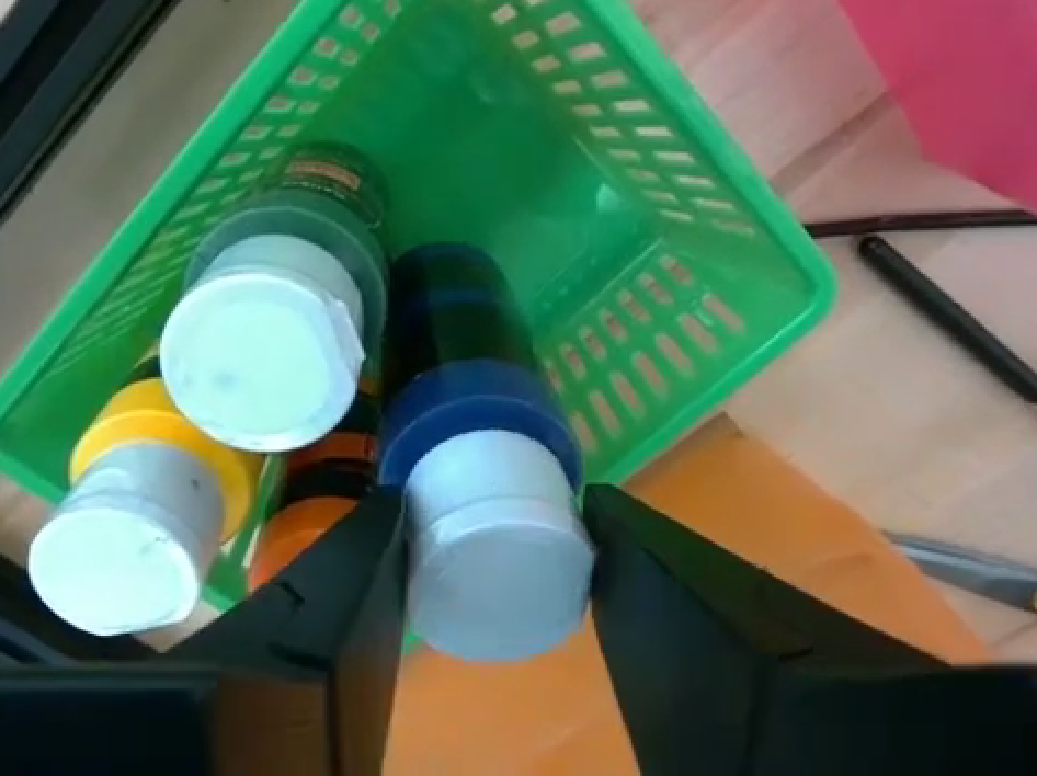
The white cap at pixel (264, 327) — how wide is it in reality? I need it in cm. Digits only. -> 2.6
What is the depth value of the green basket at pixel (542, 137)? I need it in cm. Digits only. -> 18.0
